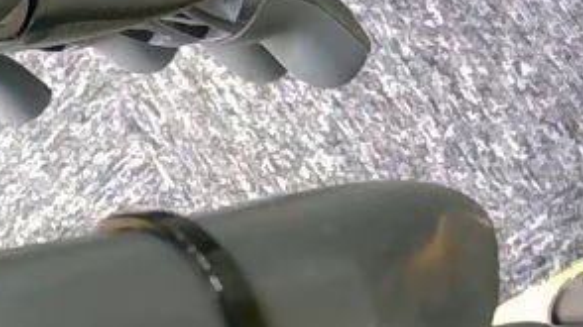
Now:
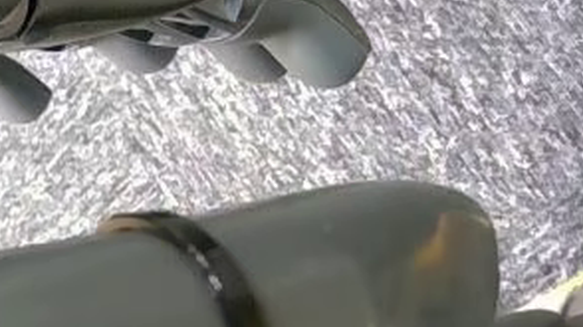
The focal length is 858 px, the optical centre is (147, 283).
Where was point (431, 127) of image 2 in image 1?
[429, 116]
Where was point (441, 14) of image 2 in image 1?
[443, 2]
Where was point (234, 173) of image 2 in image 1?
[231, 156]
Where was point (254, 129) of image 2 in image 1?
[253, 113]
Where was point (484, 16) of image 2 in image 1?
[486, 5]
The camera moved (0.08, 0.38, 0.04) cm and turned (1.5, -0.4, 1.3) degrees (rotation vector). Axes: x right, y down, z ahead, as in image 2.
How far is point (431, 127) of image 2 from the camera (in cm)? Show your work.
Same point in image 1: (429, 116)
Lens distortion: small
With the camera's turn undone = (429, 116) rotated by (-1.5, 0.4, -1.3) degrees = (431, 132)
Disparity in y = 132 − 127 = 5 px, too small to triangulate
Depth ≈ 68.2 cm
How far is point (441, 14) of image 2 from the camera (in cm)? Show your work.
Same point in image 1: (443, 2)
Lens distortion: small
With the camera's turn undone = (443, 2) rotated by (-1.5, 0.4, -1.3) degrees = (441, 19)
Disparity in y = 19 − 14 = 5 px, too small to triangulate
Depth ≈ 65.9 cm
